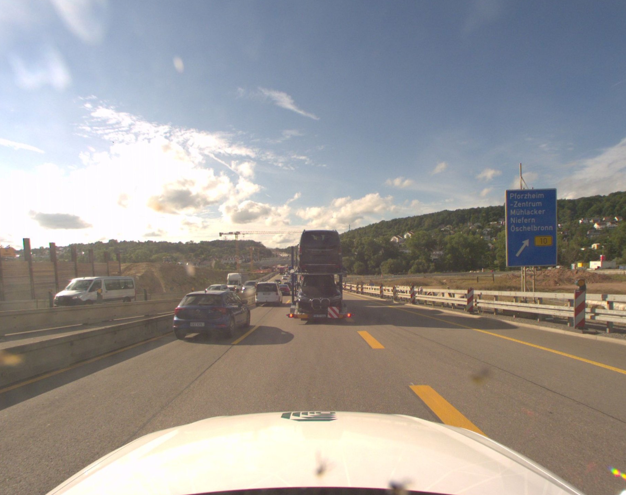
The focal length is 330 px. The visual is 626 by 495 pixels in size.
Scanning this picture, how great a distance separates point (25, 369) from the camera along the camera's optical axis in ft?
17.6

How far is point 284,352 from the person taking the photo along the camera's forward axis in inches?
290

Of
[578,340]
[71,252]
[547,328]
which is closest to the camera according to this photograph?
[578,340]

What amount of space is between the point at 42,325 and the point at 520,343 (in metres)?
15.5

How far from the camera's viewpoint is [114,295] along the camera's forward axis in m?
23.3

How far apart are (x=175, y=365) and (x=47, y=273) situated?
34079 mm

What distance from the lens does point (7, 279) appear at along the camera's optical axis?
26.9 metres

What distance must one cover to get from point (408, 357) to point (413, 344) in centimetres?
149

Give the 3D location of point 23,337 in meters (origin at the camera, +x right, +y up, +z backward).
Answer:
(-9.33, -2.87, -10.21)

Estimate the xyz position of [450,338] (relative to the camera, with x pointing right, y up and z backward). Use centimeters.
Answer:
(377, -249, -901)

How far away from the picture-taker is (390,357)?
6.72m

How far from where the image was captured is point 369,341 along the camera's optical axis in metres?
8.77

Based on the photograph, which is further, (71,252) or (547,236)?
(71,252)

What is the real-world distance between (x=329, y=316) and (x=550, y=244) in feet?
30.0

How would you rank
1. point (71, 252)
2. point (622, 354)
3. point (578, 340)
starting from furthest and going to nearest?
point (71, 252) → point (578, 340) → point (622, 354)

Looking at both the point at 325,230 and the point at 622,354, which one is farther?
the point at 325,230

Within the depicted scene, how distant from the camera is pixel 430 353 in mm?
7042

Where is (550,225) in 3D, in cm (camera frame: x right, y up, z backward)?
(930, 80, -1351)

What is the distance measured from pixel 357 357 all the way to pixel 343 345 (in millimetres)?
1586

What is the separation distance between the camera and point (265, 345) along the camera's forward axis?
844cm

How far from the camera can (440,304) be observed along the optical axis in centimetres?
2210

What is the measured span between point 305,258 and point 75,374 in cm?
912

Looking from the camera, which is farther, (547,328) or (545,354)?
(547,328)
